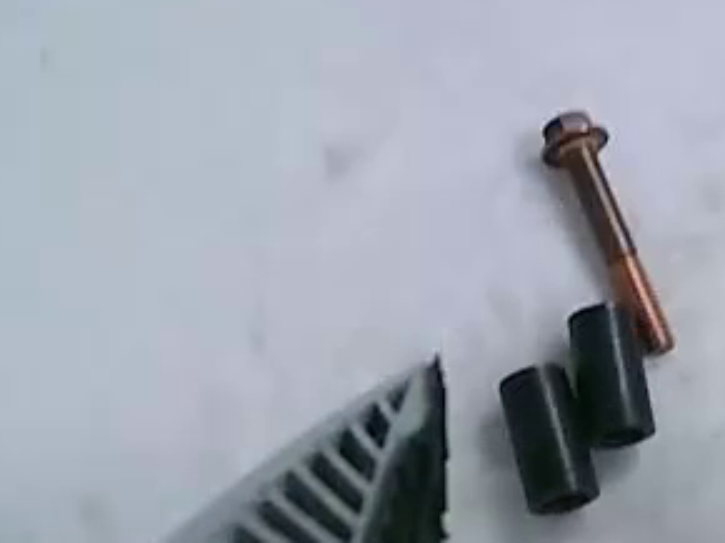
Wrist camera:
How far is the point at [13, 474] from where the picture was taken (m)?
0.298 m
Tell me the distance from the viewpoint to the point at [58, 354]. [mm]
312 mm
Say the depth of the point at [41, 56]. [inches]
14.2 in
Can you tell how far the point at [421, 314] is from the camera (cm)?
30.5 cm
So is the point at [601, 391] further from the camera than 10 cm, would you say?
Yes
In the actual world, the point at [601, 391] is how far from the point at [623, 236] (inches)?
1.9 in
